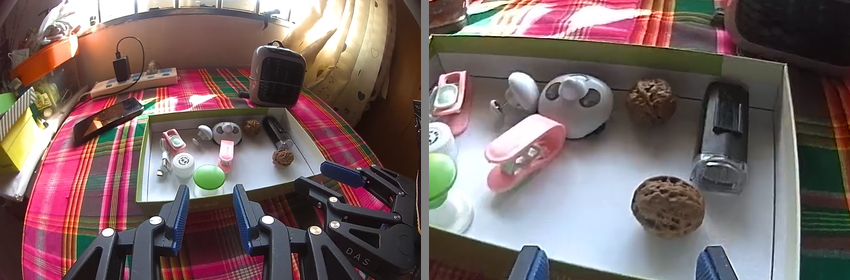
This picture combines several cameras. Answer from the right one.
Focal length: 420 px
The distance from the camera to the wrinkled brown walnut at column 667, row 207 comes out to 171 mm.
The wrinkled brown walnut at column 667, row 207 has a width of 31 mm.
